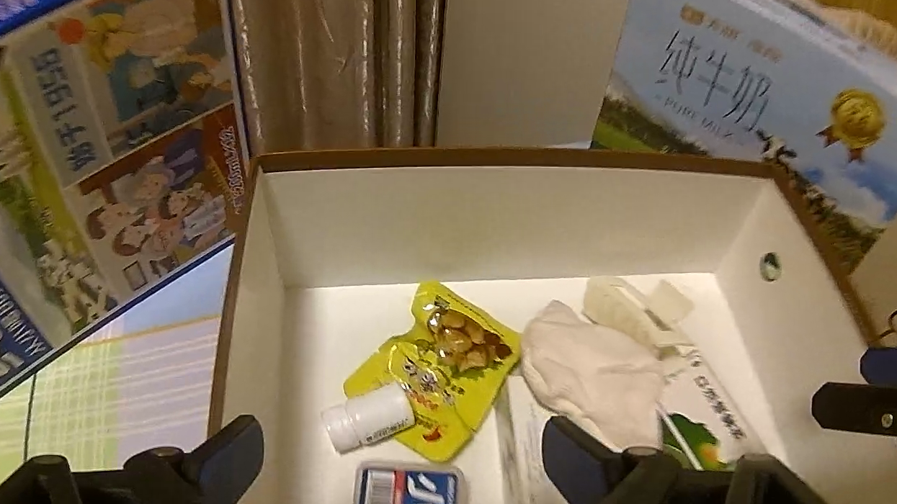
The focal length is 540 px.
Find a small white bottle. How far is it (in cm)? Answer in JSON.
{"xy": [370, 416], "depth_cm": 28.9}
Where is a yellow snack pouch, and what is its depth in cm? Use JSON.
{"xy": [439, 370], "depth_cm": 31.3}
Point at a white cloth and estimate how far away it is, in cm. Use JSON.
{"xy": [590, 370], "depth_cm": 27.6}
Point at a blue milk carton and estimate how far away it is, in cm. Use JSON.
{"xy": [21, 161], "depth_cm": 22.5}
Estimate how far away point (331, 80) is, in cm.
128.6
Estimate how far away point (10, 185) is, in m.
0.227
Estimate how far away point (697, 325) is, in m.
0.360
